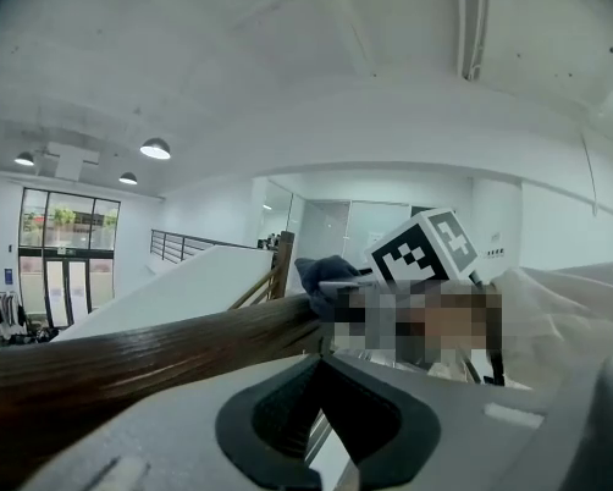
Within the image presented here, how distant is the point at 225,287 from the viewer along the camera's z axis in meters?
1.764

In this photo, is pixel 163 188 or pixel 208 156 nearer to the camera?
pixel 208 156

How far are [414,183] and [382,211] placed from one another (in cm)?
83.9

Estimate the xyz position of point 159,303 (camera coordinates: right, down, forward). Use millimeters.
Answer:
(-1183, 433, 1227)

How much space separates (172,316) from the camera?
131.2cm

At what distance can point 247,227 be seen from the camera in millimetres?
3163

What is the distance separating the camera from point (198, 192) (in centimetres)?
410.8

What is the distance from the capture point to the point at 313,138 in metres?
2.223

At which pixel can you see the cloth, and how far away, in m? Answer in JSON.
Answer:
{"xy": [321, 275], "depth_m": 0.268}

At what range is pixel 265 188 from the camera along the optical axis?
3350 millimetres

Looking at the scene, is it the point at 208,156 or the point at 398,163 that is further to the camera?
the point at 208,156

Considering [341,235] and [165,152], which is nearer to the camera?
[165,152]

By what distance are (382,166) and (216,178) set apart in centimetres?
294.8

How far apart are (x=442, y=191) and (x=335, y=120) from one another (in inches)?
95.48

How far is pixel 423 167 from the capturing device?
1.624m

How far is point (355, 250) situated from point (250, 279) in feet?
8.014

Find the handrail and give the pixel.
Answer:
(106,373)

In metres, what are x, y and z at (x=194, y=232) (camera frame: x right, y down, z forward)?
(-2.651, -0.344, 4.090)

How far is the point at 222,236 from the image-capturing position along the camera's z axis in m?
3.480
